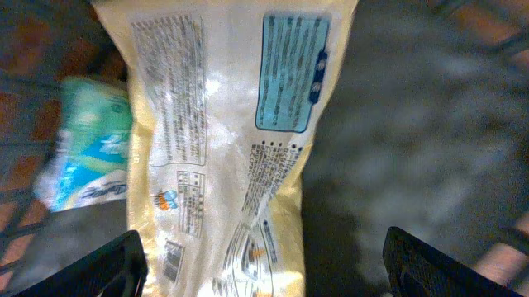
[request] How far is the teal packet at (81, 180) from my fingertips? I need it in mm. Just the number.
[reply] 108
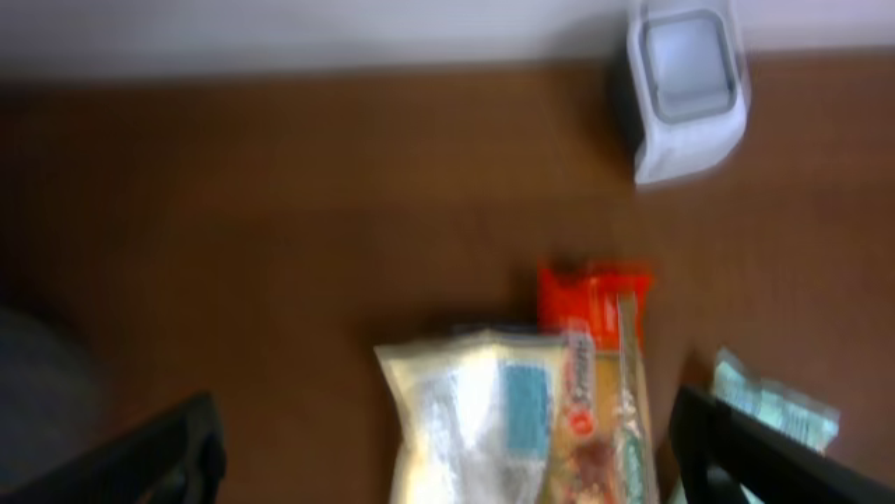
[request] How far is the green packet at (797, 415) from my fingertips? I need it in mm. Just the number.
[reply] 352
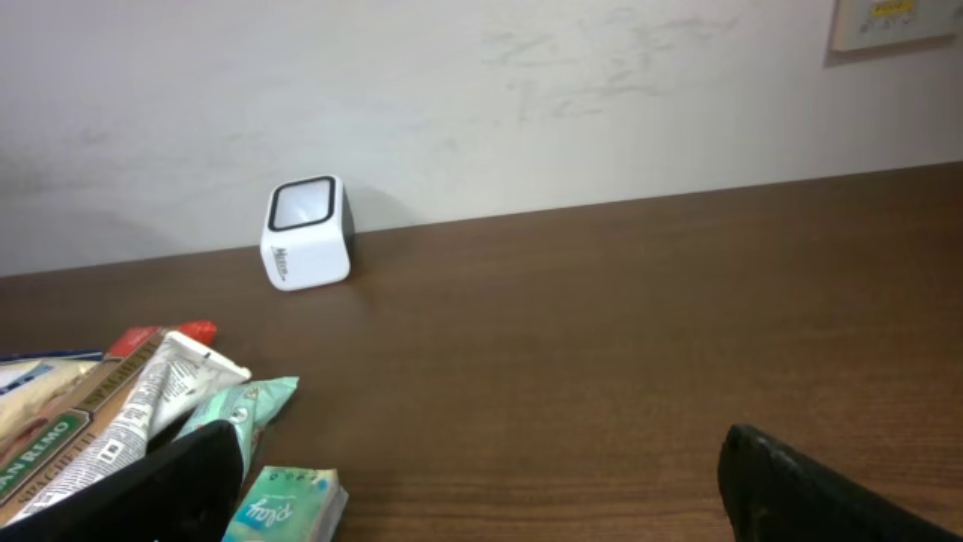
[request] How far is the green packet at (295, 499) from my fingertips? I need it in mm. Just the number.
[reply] 217
